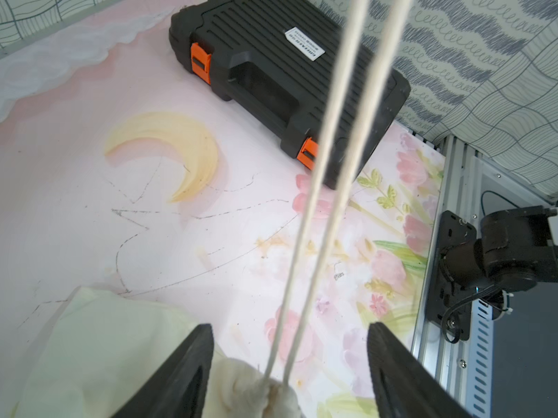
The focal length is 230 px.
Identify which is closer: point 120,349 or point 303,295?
point 120,349

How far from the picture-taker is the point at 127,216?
31.3 cm

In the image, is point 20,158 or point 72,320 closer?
point 72,320

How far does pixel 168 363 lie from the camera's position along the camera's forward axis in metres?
0.075

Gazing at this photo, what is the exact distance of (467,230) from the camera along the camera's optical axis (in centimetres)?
42.3

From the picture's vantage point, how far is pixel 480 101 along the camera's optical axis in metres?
0.460

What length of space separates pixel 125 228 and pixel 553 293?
731mm

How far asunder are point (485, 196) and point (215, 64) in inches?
22.94

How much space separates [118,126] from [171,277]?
225mm

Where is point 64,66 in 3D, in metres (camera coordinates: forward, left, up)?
(0.371, 0.327, 0.205)

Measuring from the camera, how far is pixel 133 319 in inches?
10.82

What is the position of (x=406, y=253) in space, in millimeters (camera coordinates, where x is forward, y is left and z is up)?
(388, -216, -69)

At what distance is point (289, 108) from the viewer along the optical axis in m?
0.382

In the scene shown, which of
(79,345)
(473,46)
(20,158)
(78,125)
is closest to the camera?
(79,345)

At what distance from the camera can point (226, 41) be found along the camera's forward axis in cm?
36.1

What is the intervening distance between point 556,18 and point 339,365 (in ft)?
1.901

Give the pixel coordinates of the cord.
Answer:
(339,72)

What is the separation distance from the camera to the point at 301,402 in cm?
28.0

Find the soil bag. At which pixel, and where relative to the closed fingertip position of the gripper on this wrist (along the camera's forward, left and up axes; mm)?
(104,344), offset (165, 189, -86)
